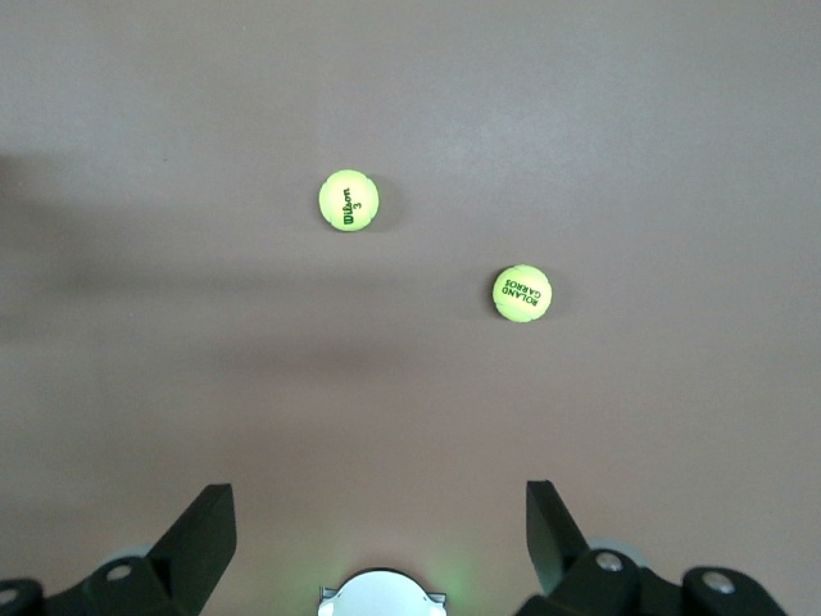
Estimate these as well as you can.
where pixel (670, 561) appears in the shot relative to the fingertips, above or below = below
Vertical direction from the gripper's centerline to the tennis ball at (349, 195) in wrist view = up
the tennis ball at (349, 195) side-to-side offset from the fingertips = 2.2 inches left
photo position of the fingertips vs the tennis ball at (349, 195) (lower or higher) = lower
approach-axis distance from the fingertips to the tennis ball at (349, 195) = 15.9 inches
